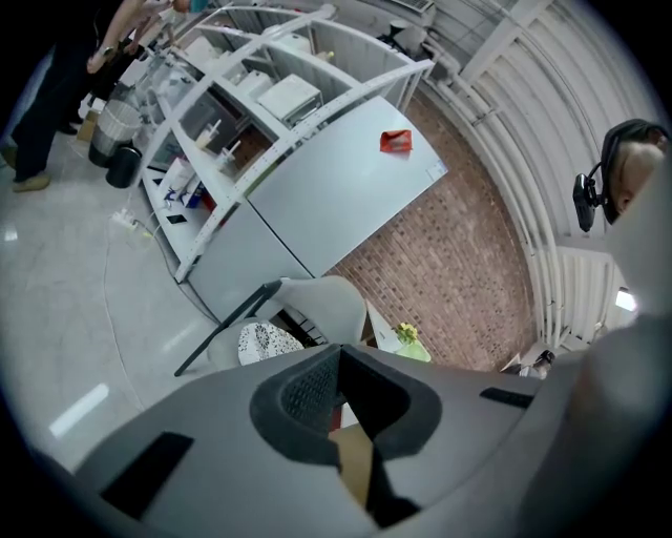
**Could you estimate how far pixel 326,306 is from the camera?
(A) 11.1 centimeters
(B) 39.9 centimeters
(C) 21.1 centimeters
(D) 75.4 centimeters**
(D)

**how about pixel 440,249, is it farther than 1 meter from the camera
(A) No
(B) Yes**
(B)

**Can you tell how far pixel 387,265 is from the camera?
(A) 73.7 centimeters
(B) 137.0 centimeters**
(B)

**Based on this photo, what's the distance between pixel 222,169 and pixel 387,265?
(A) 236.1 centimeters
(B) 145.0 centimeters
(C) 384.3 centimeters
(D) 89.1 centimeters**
(B)

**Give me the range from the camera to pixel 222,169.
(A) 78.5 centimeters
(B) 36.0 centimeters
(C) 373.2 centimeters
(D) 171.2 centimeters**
(A)

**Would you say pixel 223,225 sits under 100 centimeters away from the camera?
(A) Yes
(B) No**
(A)

